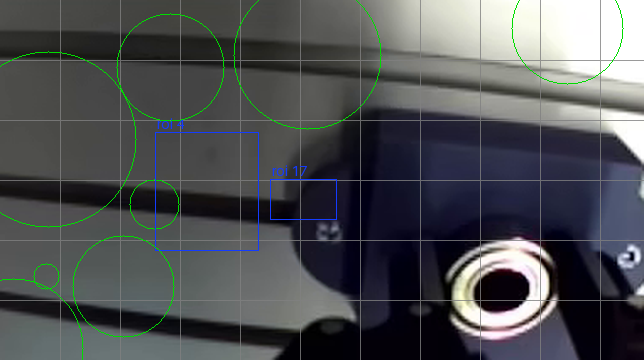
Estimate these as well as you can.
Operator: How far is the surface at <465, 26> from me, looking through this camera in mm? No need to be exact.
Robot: About 175 mm.
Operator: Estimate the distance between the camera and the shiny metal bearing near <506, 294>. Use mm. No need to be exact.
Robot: About 176 mm.
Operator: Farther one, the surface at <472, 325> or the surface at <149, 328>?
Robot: The surface at <149, 328>.
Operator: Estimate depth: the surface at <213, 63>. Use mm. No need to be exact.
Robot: About 188 mm.
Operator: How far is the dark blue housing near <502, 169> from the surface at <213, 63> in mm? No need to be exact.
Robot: About 88 mm.
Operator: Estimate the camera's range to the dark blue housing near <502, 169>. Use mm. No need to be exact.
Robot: About 169 mm.
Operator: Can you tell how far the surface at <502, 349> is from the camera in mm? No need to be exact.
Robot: About 191 mm.
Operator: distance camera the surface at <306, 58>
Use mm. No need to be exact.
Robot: About 188 mm.
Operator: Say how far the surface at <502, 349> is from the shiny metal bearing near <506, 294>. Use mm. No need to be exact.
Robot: About 25 mm.
